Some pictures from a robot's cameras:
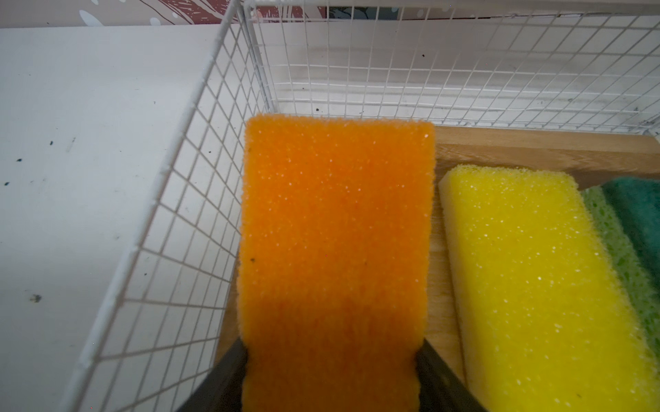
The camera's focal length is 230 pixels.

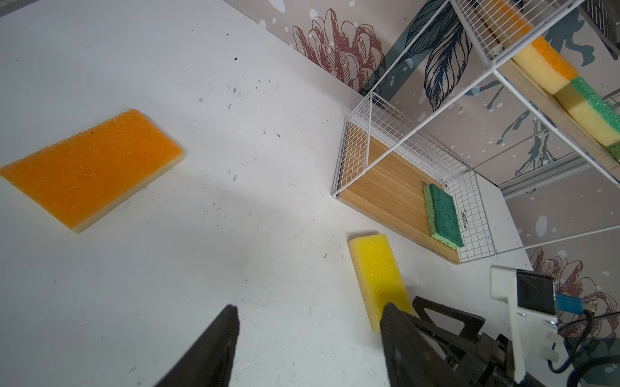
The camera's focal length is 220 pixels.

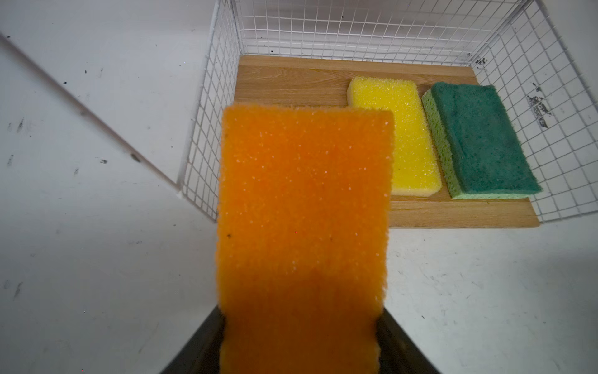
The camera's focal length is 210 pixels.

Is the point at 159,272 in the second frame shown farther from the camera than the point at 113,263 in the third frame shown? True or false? True.
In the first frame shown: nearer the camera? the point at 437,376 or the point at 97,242 The point at 437,376.
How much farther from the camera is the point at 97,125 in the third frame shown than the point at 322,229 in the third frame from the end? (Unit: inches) 5.5 inches.
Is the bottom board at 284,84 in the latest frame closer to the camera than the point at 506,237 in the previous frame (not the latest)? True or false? True.
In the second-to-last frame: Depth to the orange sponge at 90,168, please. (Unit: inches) Approx. 7.9 inches.
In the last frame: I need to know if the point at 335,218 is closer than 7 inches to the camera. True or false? True.
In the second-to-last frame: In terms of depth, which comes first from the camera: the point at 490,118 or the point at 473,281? The point at 473,281.
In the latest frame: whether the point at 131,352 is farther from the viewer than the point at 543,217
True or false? False.
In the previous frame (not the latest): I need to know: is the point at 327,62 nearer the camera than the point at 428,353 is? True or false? False.
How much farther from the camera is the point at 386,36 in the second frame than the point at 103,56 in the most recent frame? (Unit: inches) 9.8 inches.
